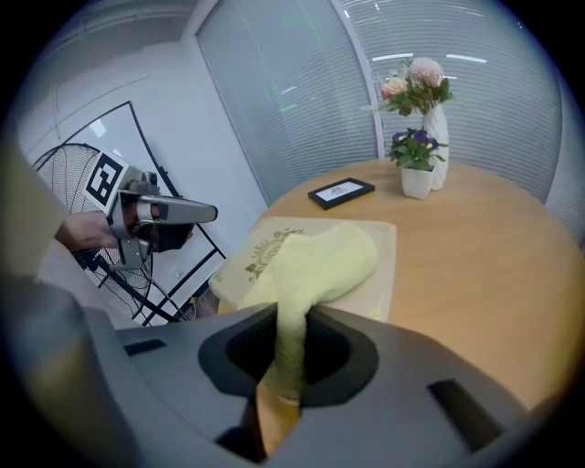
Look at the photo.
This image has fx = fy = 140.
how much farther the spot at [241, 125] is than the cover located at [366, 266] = 81 cm
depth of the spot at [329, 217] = 29 cm
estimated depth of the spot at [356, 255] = 11 cm
